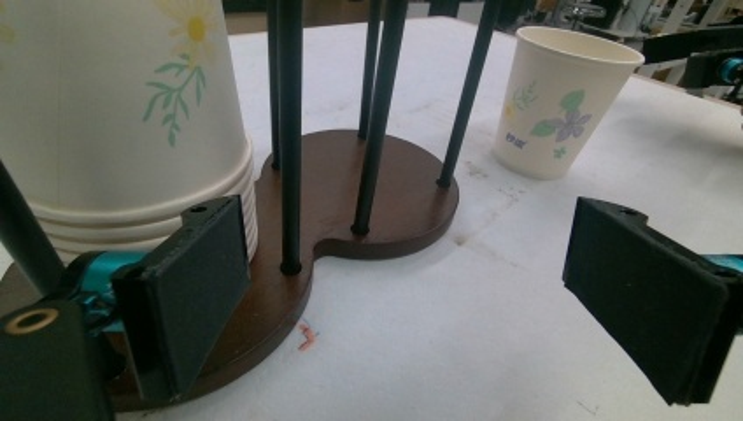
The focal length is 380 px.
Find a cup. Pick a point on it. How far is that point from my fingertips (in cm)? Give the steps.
Where the fingertips would meet: at (404, 235), depth ~ 11.4 cm
Cup: at (573, 67), depth ~ 20.6 cm
Forward = object depth - fingertip depth = 20.6 - 11.4 = 9.2 cm
Right of the fingertips ~ 10.1 cm
Down from the fingertips ~ -8.6 cm
Total distance = sqrt(forward**2 + right**2 + down**2) = sqrt(9.2**2 + 10.1**2 + (-8.6)**2) = 16.1 cm
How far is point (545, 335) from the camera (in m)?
0.154
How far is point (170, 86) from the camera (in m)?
0.093
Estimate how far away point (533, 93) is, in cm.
22.7
